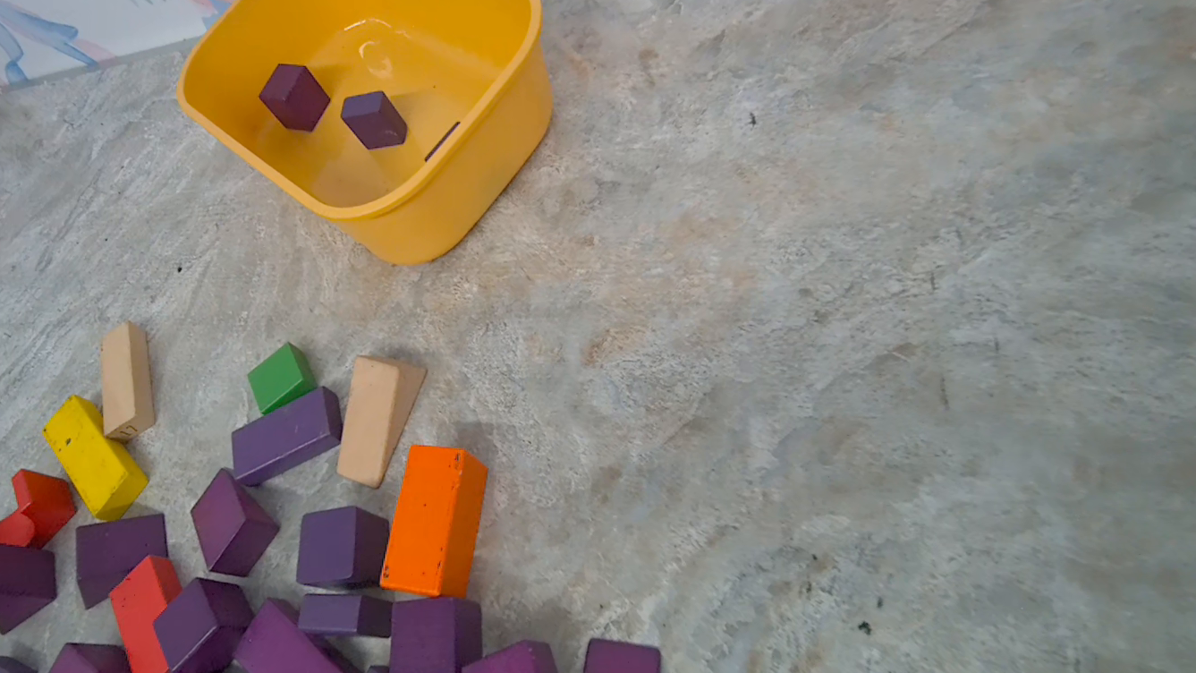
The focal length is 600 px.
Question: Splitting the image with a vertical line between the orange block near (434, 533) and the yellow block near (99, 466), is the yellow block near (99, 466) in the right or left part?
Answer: left

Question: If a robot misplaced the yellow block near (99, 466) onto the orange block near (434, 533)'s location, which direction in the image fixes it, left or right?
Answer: left

